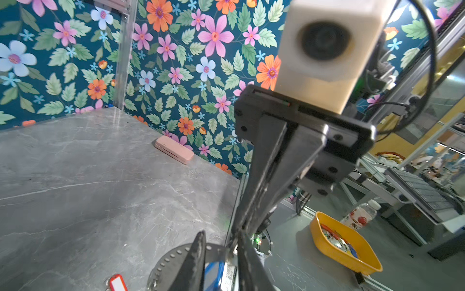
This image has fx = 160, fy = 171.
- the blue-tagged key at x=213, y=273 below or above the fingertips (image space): below
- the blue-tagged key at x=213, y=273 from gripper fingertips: 2.9 cm
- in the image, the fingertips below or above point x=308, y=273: above
